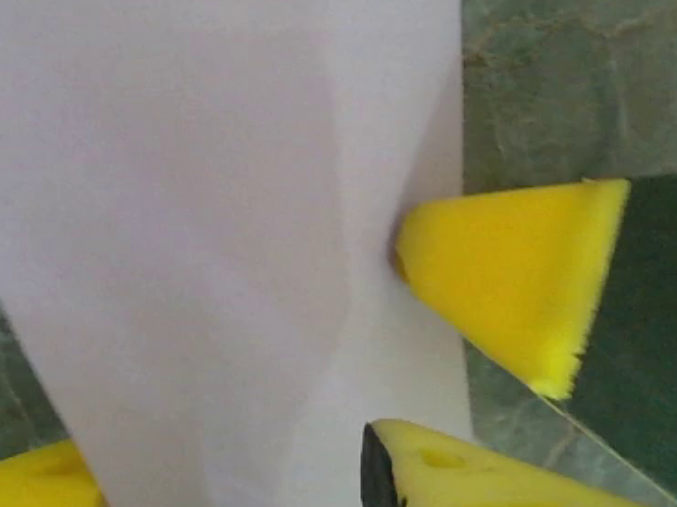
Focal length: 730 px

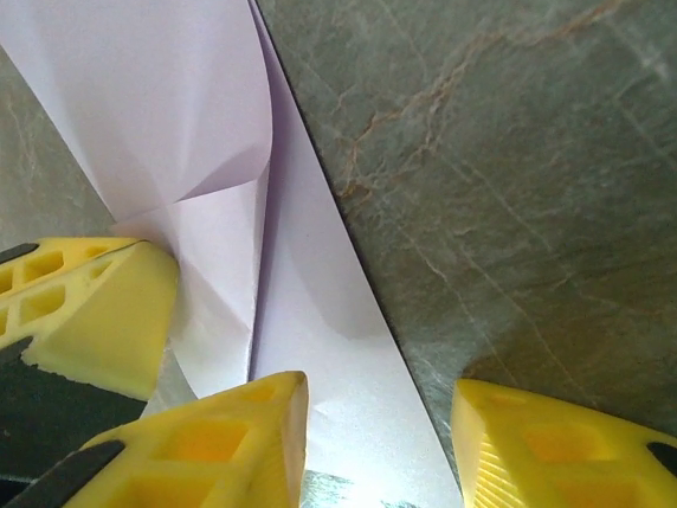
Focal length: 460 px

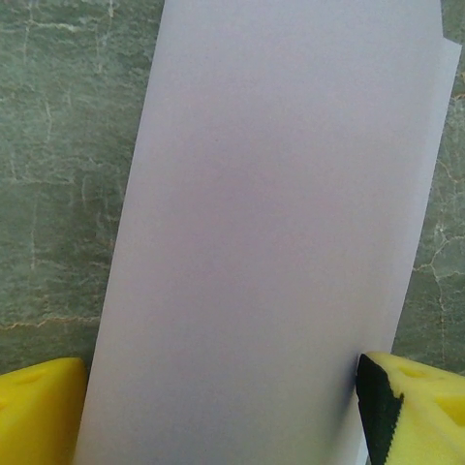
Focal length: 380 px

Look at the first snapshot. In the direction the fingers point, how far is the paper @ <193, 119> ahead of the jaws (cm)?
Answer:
Roughly 3.5 centimetres.
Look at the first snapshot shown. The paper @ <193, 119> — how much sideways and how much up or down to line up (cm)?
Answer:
Left by 0.9 centimetres / up by 3.4 centimetres.
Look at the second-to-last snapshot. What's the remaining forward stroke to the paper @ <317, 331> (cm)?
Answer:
Roughly 1.7 centimetres.
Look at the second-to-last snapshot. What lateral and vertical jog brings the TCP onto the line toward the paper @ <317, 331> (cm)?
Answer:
Left by 1.5 centimetres / up by 0.2 centimetres.
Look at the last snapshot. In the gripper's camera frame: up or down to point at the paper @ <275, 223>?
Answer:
Up.
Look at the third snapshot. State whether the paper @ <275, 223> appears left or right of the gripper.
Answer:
Right.
